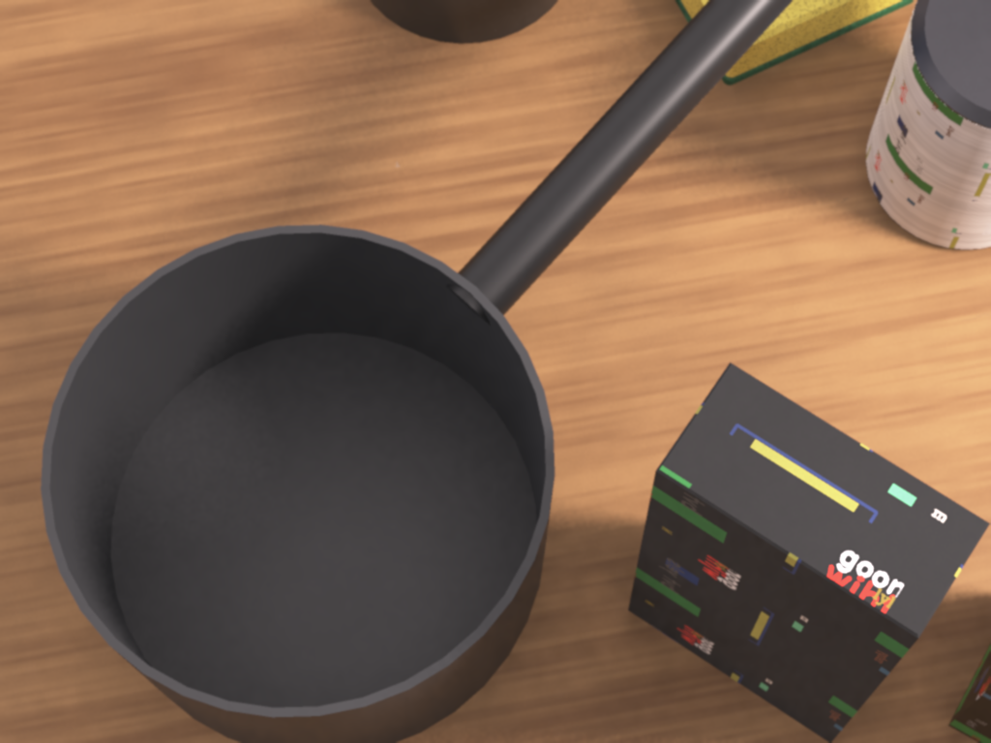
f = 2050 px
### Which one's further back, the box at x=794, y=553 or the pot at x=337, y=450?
the pot

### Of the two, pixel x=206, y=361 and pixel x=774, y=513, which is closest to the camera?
pixel x=774, y=513

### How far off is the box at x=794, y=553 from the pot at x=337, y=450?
around 9.6 in

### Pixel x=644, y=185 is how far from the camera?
around 32.0 in

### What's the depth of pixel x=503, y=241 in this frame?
around 27.6 in

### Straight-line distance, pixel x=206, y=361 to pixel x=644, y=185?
around 7.3 in

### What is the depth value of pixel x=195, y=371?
around 30.7 in

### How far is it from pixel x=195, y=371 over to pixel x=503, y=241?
around 5.8 in

